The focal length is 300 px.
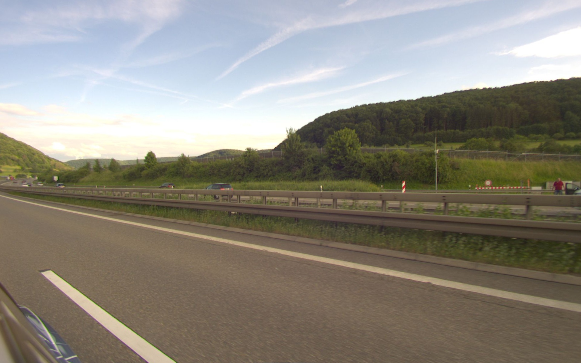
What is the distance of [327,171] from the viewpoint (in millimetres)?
50505

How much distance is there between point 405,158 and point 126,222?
141ft

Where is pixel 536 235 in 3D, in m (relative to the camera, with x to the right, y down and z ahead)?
(4.18, 0.89, 5.04)

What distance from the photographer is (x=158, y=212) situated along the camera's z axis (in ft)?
44.5

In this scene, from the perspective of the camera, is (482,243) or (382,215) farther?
(382,215)

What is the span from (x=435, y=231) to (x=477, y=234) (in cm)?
94

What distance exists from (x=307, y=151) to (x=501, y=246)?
53159 millimetres

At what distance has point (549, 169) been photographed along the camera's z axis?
42.6m

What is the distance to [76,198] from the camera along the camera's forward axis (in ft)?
72.6

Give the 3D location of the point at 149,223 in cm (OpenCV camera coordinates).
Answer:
(-528, 162, 1172)

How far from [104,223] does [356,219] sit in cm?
1019

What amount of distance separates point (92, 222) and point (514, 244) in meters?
13.7

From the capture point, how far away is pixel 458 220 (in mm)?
5791

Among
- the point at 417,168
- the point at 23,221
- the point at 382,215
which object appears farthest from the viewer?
the point at 417,168

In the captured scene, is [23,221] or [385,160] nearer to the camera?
[23,221]

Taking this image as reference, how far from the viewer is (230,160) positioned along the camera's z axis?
77.8m

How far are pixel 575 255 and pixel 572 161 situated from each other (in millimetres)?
54172

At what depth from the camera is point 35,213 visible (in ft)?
55.4

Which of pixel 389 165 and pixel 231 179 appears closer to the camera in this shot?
pixel 389 165

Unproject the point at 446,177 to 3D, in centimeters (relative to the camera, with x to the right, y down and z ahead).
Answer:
(2254, -37, 4228)

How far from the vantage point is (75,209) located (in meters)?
19.3

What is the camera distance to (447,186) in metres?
42.4

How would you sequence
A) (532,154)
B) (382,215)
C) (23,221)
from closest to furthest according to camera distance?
(382,215) < (23,221) < (532,154)
